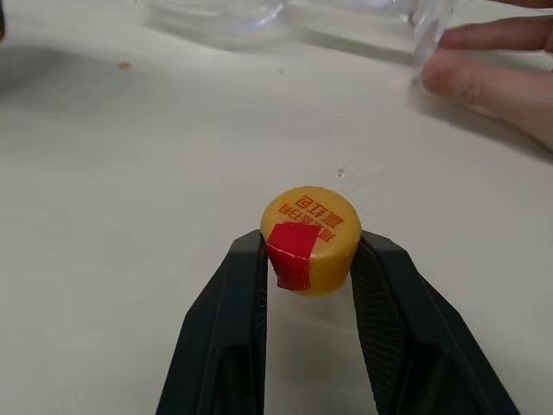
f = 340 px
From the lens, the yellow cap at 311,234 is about 8.5 cm away.
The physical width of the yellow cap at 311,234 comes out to 2.5 cm.
